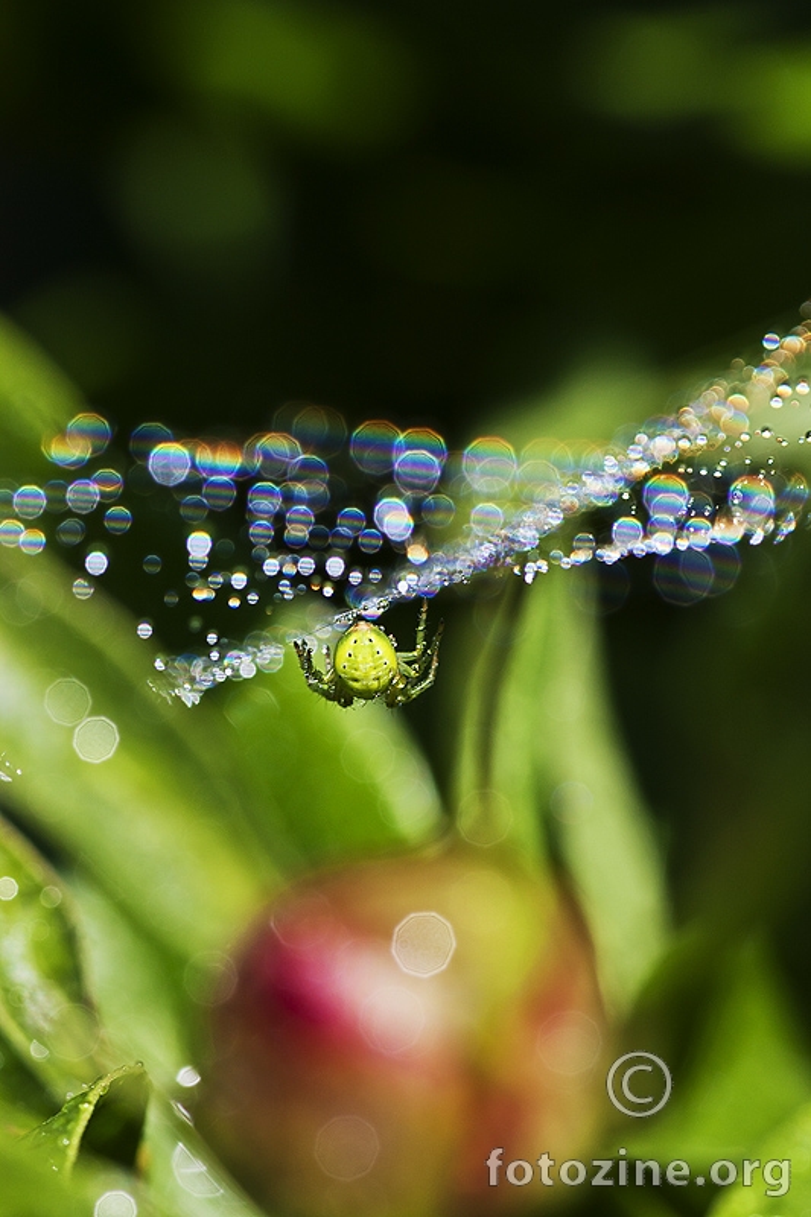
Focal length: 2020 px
The real width of the green leaf located at <563, 772> is roughly 1.3 cm.
In camera coordinates, the green spider has a depth of 13.2 cm.
The camera is separated from the green leaf located at <563, 772> by 15.1 cm.
